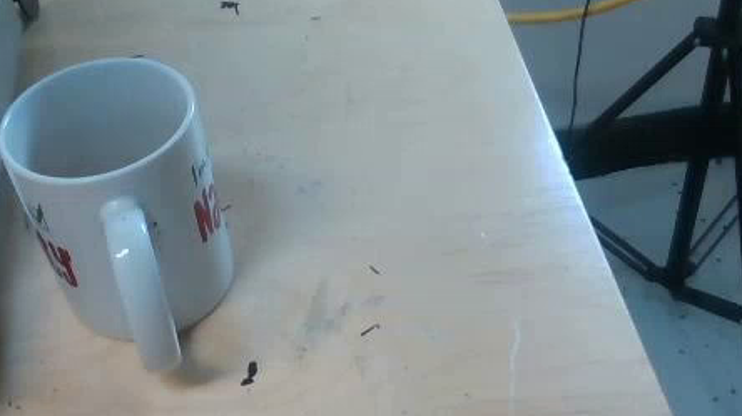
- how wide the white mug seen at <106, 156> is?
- 7.8 centimeters
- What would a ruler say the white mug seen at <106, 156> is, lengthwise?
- 12.2 centimeters
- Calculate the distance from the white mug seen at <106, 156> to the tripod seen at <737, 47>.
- 86.1 centimeters
